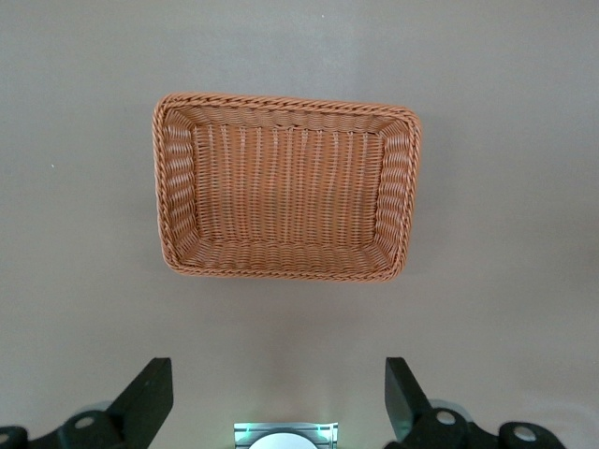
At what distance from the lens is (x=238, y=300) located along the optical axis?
1.938 ft

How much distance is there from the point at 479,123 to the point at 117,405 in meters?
0.561

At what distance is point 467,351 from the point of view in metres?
0.634

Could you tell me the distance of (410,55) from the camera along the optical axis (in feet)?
1.631

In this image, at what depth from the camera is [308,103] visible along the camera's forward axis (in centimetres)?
45.1

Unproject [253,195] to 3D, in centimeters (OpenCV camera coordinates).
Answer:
(-7.3, -4.8, 54.0)

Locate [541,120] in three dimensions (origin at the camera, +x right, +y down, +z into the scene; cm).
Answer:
(35.1, -15.9, 52.8)

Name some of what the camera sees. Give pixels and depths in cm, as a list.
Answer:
- brown basket [177,186]: 49.6 cm

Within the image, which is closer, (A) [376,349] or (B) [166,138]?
(B) [166,138]

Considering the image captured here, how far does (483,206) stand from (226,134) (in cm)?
40.3

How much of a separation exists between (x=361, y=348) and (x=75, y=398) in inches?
20.10

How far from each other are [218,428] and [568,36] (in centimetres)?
83.7

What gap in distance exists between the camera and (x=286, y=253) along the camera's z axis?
1.781 feet

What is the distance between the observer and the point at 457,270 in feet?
1.935

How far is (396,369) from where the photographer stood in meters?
0.136

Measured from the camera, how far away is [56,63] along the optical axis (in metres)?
0.484

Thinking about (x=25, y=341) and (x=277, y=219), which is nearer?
(x=277, y=219)

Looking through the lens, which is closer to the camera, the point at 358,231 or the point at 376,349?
the point at 358,231
